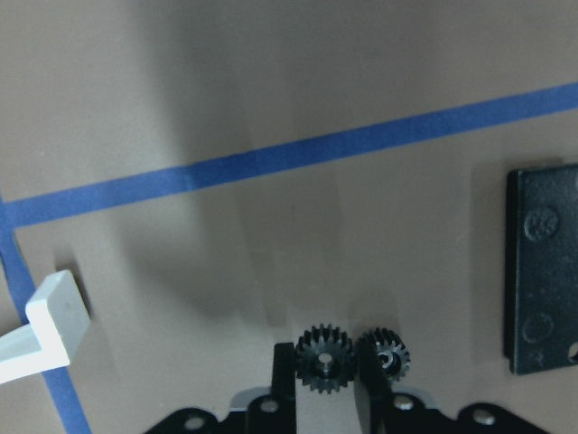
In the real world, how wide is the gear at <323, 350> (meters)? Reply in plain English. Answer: Around 0.020 m, I'd say.
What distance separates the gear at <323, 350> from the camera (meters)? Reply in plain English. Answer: 0.144 m or so.
